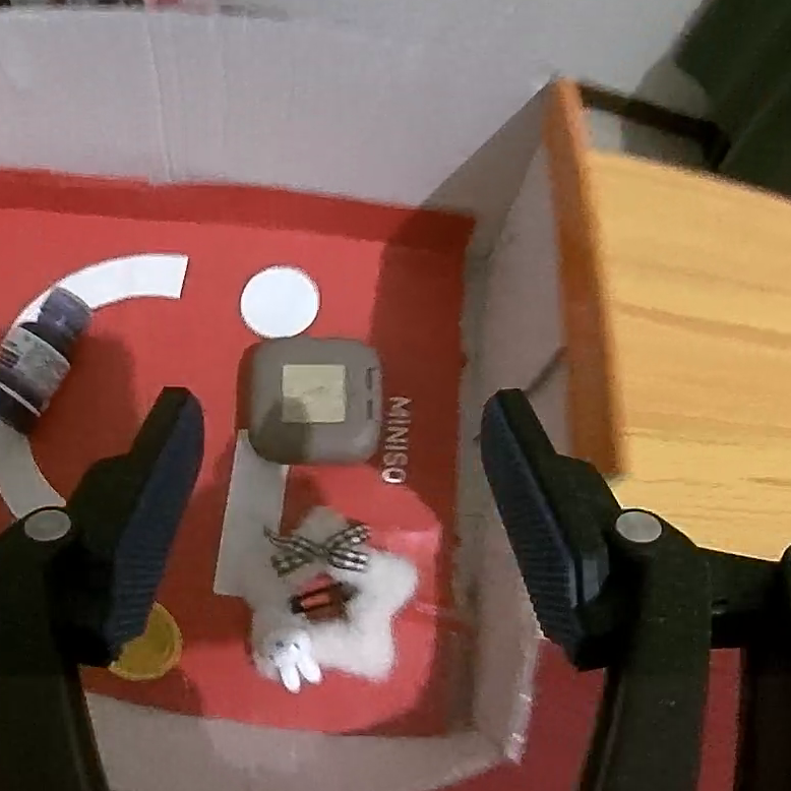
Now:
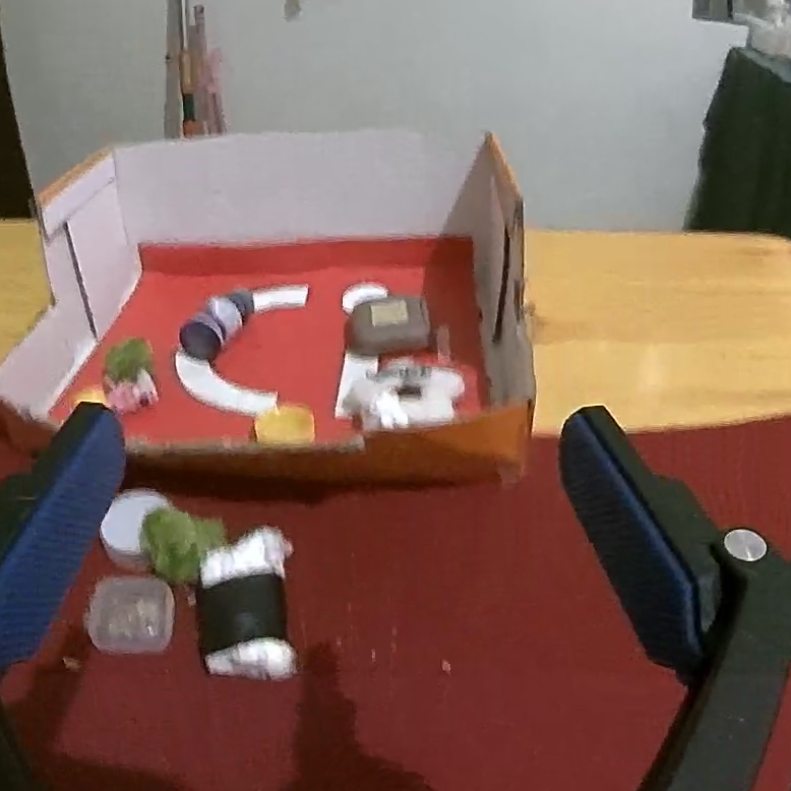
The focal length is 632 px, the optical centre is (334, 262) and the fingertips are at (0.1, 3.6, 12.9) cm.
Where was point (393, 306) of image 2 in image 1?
[323, 373]
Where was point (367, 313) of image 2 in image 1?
[277, 381]
